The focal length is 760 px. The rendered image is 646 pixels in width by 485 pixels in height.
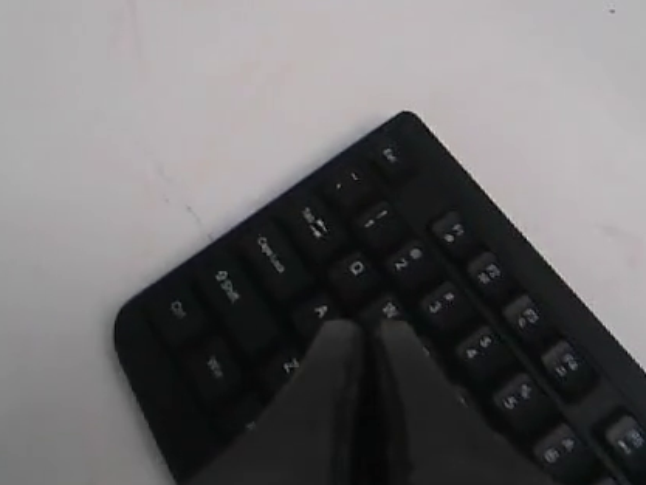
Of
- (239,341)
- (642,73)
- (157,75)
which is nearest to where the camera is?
(239,341)

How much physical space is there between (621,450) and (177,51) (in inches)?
9.36

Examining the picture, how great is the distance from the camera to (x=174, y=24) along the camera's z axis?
34.4cm

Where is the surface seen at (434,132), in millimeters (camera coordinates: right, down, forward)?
(46, -45, 311)

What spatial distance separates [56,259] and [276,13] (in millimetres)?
142

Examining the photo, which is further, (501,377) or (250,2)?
(250,2)

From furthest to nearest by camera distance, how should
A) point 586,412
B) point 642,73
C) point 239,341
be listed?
1. point 642,73
2. point 239,341
3. point 586,412

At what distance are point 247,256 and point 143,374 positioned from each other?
0.054 metres

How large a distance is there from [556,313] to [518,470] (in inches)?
7.53

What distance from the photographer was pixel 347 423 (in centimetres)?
8.6

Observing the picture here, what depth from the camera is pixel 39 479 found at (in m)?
0.276

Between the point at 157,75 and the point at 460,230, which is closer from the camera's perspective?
the point at 460,230

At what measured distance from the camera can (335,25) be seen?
33.5 centimetres

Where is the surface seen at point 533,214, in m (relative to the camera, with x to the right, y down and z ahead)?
(0.082, -0.011, 0.294)

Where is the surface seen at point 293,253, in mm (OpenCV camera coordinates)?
(-11, 4, 275)

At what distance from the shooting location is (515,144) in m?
0.305

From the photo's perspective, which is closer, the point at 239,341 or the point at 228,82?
the point at 239,341

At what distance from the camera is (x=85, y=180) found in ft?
1.044

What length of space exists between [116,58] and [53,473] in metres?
0.173

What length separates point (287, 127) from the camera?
318mm

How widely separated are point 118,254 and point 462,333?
0.453ft

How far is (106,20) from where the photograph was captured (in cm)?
34.8

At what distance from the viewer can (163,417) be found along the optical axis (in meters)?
0.266
